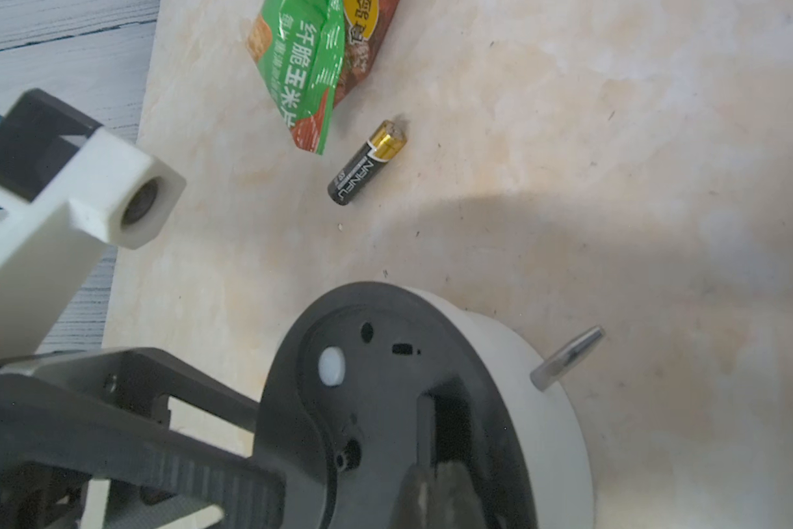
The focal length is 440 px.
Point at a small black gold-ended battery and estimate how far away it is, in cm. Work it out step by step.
Position in the image: (377, 151)
Opposite edges: (334, 201), (399, 126)
Size in the image = √((399 − 334)² + (201 − 126)²) = 99 px
Physical size ≈ 5.1 cm
Depth = focal length × physical size ÷ size in the image = 440 × 5.1 ÷ 99 = 22.7 cm
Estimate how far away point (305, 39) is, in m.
0.20
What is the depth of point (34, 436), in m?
0.10
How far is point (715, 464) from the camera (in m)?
0.11
